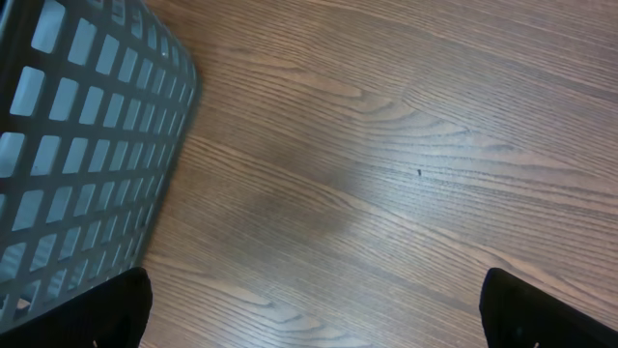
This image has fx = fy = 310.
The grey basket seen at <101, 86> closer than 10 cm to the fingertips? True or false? False.
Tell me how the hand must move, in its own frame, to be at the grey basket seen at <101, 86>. Left: 14.9 cm / up: 3.1 cm / forward: 15.6 cm.
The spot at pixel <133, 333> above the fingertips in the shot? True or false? False.
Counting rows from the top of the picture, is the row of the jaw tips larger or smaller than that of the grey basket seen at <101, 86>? Larger.
